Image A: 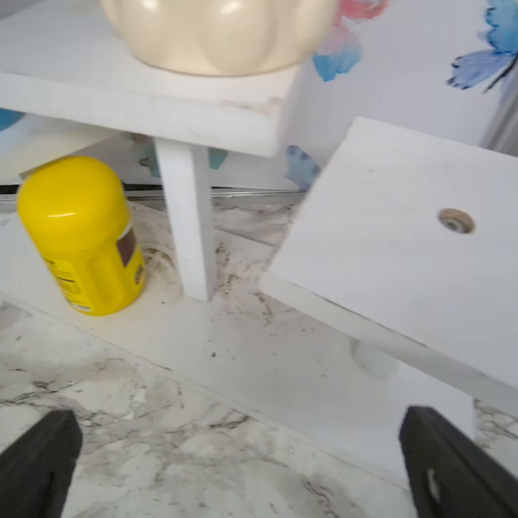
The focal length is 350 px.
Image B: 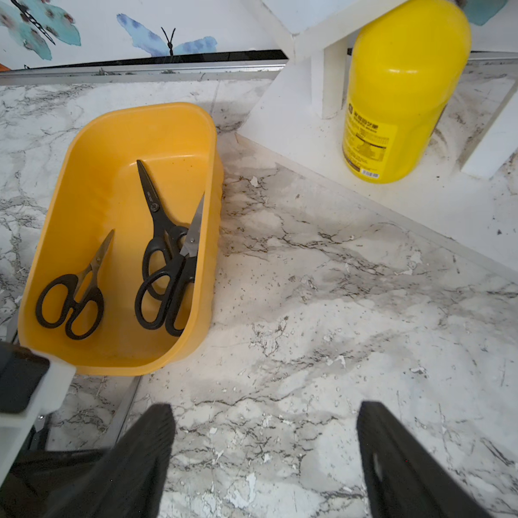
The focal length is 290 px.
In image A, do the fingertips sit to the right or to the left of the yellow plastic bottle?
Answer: right
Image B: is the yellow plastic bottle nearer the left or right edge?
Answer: right
